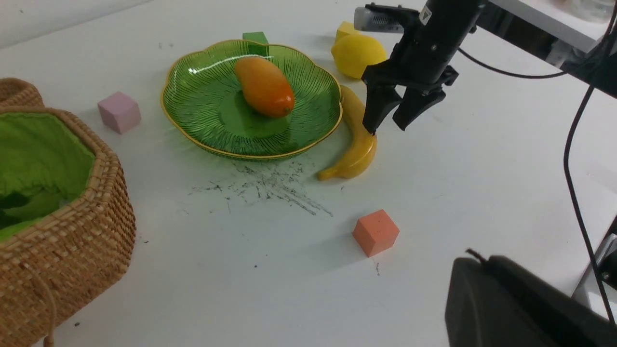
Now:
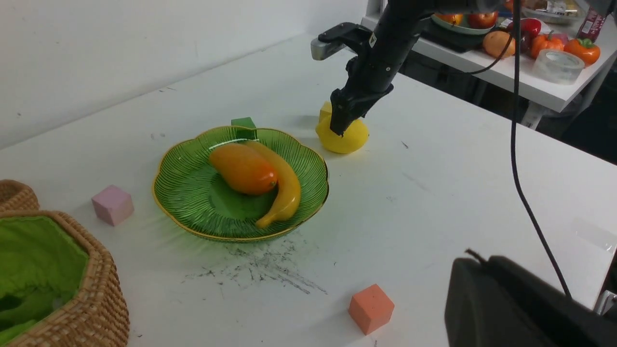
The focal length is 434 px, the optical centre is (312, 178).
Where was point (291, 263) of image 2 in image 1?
[298, 185]
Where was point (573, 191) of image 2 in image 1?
[591, 134]
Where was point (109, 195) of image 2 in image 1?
[116, 102]
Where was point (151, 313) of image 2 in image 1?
[158, 222]
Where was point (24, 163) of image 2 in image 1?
[28, 64]
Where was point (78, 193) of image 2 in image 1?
[84, 98]
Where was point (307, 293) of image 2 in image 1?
[313, 214]
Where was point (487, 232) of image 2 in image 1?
[499, 168]
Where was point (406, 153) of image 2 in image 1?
hidden
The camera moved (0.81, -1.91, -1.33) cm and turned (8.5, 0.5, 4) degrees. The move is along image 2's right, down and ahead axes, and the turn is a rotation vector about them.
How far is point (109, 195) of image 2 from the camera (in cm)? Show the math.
Same point in image 1: (116, 102)
Lens distortion: small
Without the rotation = (116, 102) rotated by (-8.5, -0.5, -4) degrees = (111, 181)
Shift in y = 181 - 195 = -14 px
Pixels from centre = 181 - 178 = 3 px
Depth = (focal length * move down - pixels from centre * move ahead) / shift = (434 * (-1.91) - 3 * (-1.33)) / (-14) = (-828.94 - (-3.99)) / (-14) = -824.95 / (-14) = 58.9 cm
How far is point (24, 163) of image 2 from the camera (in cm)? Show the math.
Same point in image 1: (28, 64)
Lens distortion: small
Without the rotation = (28, 64) rotated by (-8.5, -0.5, -4) degrees = (25, 150)
Shift in y = 150 - 163 = -13 px
Pixels from centre = 150 - 178 = -28 px
Depth = (focal length * move down - pixels from centre * move ahead) / shift = (434 * (-1.91) - (-28) * (-1.33)) / (-13) = (-828.94 - 37.24) / (-13) = -866.18 / (-13) = 66.6 cm
